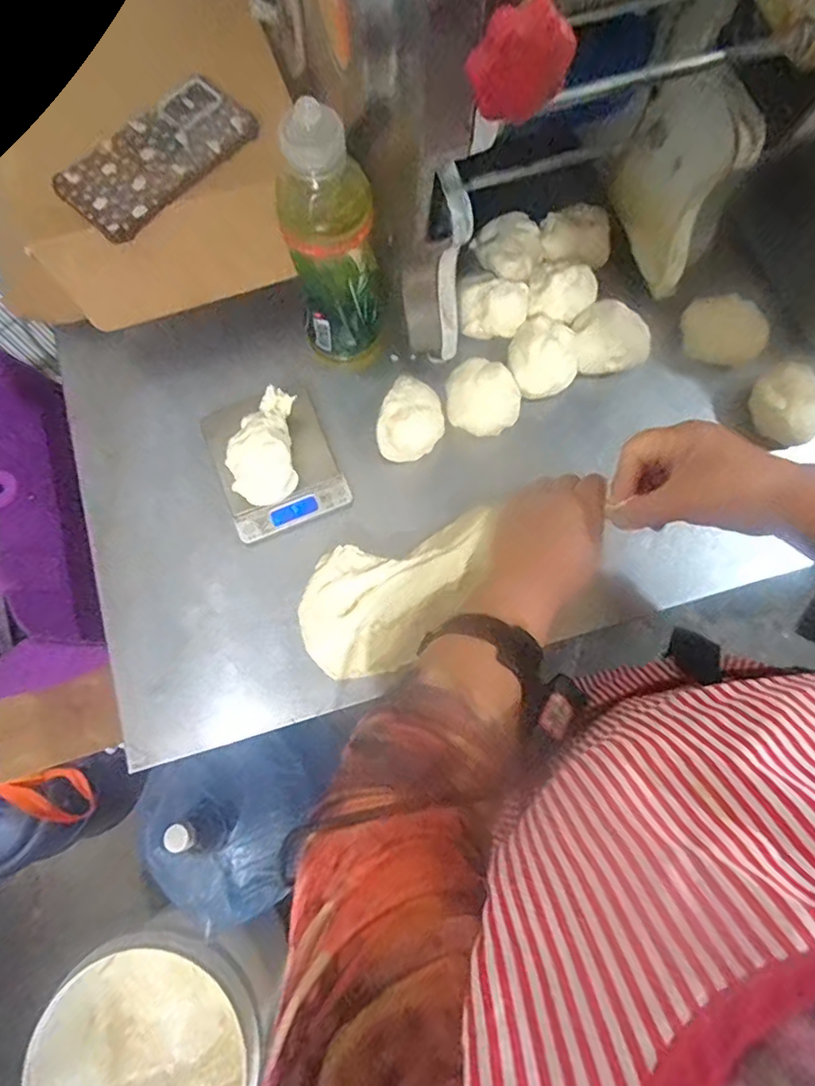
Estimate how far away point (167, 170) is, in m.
0.489
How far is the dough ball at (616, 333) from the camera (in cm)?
54.2
